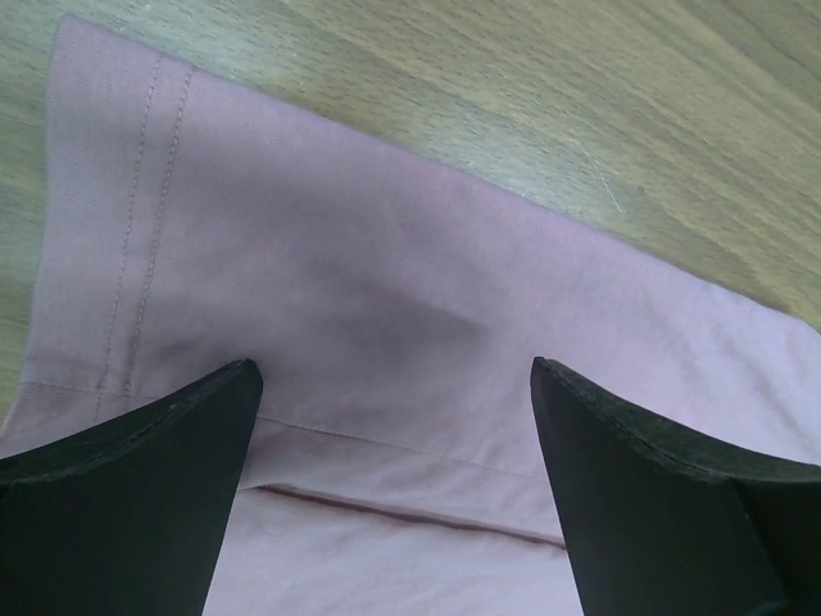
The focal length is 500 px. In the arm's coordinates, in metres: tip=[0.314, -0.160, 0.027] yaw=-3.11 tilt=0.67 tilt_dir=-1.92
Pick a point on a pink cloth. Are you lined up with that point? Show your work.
Pink cloth: pixel (226, 225)
Going straight down, the gripper lands at: (383, 353)
Offset right in the picture ≈ -0.044 m
Offset up in the picture ≈ 0.043 m
Picture right, in the arm's axes = (cos(yaw), sin(yaw)) = (cos(-3.11), sin(-3.11)) = (-1.000, -0.032)
Picture up, in the arm's axes = (-sin(yaw), cos(yaw)) = (0.032, -1.000)
Move = offset right × picture right + offset up × picture up = -0.044 × (-1.000, -0.032) + 0.043 × (0.032, -1.000) = (0.045, -0.042) m
New position = tip + move = (0.314, -0.160) + (0.045, -0.042) = (0.359, -0.202) m
Length of the move = √(0.045² + (-0.042)²) = 0.062 m
Lined up (within 0.02 m)? 0.062 ≥ 0.02, so no
